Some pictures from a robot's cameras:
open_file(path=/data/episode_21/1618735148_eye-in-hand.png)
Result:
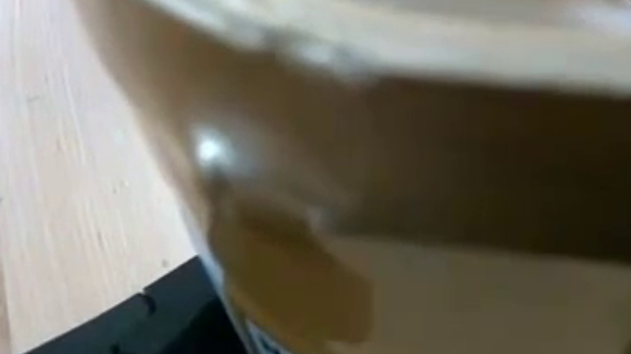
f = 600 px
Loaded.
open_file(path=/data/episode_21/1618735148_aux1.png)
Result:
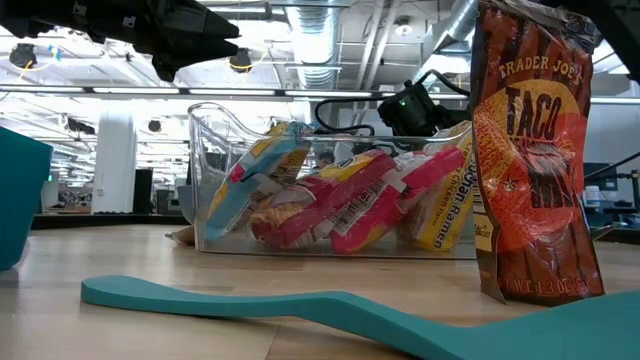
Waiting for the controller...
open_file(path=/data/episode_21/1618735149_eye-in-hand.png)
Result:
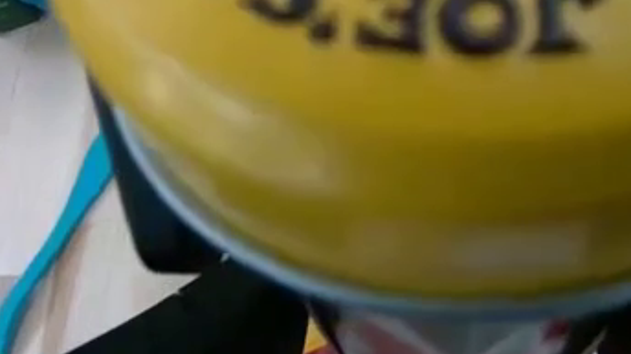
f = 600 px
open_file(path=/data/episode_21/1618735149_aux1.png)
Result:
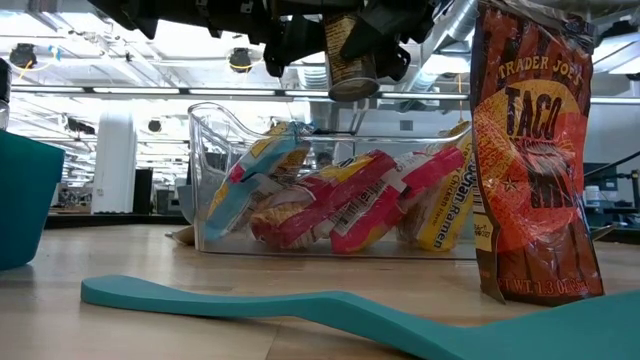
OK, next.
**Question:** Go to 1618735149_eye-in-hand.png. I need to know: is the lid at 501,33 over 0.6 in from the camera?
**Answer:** yes

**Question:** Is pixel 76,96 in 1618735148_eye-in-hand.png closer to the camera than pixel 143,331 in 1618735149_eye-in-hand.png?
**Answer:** no

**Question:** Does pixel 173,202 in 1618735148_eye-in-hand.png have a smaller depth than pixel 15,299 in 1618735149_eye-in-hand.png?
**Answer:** yes

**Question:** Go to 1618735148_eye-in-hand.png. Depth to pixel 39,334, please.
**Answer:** ~5.6 in

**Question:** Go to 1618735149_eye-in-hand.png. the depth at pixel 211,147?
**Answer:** ~1.7 in

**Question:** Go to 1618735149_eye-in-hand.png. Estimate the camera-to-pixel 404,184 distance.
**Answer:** ~1.5 in

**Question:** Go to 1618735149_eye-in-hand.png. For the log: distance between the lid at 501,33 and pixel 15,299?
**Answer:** ~12.8 in

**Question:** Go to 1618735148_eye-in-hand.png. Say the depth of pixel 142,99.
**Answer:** ~7.3 in

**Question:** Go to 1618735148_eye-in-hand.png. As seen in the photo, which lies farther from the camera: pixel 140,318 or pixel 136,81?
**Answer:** pixel 136,81

